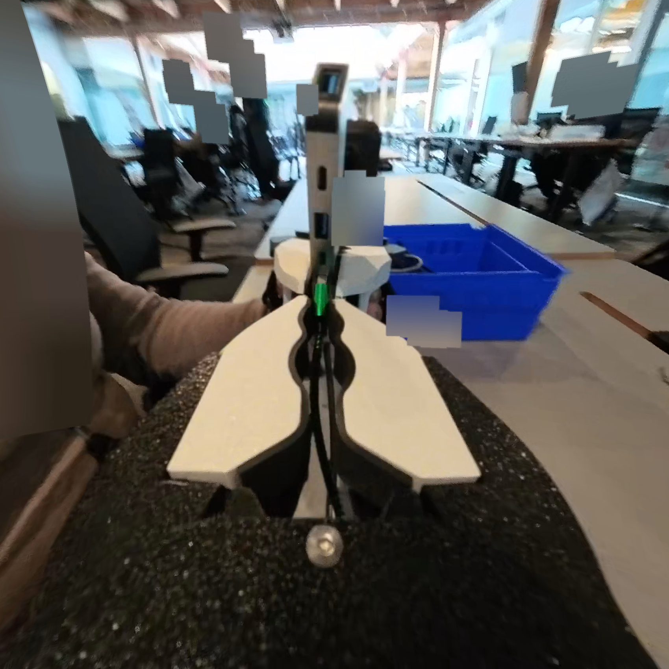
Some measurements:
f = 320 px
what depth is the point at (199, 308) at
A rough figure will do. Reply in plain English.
Somewhere near 0.4m.

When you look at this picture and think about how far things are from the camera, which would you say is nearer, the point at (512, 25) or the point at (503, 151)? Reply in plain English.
I'd say the point at (503, 151).

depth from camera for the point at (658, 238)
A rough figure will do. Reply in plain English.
Looks like 3.0m.

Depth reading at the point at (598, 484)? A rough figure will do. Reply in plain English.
That's 0.3m.

